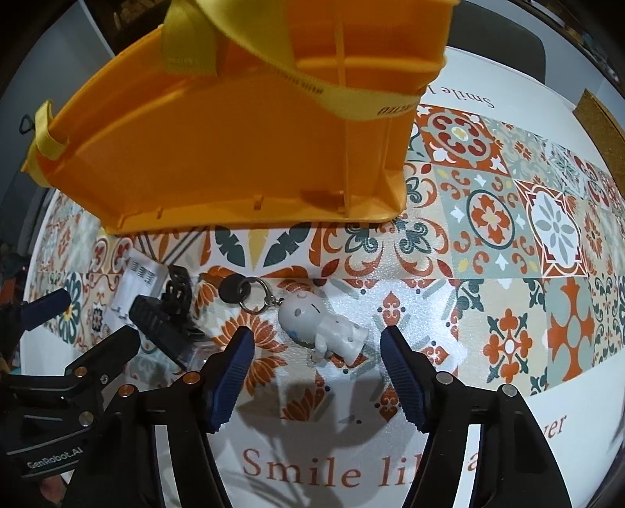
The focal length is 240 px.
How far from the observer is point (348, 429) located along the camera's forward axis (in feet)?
0.410

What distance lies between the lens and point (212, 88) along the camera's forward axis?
0.064 m

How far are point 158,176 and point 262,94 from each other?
0.330 feet

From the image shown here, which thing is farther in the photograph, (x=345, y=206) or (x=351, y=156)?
(x=345, y=206)

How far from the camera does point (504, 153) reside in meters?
0.175

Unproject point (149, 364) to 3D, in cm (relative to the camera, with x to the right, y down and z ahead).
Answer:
(-13.5, 7.7, 15.1)

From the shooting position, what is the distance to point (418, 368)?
81 mm

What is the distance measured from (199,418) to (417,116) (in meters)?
0.288

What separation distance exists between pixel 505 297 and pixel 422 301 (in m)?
0.071

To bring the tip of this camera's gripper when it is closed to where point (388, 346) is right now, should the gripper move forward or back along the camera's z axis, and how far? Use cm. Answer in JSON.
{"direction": "back", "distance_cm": 2.3}

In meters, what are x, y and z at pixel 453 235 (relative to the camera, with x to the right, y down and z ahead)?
(0.100, -0.025, 0.155)

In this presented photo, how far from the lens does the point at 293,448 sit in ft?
0.408

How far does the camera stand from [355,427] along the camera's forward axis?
12.5 centimetres

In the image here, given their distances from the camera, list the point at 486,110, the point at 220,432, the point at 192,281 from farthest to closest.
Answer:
the point at 486,110
the point at 192,281
the point at 220,432

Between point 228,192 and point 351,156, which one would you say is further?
point 228,192

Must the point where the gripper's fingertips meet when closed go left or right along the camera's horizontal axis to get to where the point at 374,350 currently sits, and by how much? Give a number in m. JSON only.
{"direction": "right", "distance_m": 0.035}

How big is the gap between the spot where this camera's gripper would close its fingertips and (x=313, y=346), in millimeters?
19

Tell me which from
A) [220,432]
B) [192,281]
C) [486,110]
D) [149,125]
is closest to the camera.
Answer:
[149,125]

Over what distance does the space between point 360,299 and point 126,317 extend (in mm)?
194

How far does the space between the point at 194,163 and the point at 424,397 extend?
15.9 cm

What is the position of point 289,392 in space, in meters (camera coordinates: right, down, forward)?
(-0.017, 0.077, 0.137)

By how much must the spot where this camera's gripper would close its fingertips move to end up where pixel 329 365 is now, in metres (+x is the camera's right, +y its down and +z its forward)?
(0.007, 0.022, 0.010)

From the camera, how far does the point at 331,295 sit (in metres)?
0.153

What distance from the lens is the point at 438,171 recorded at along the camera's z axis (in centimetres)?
17.4

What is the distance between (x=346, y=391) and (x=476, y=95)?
38.0 centimetres

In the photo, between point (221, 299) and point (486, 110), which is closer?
point (221, 299)

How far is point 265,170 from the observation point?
131mm
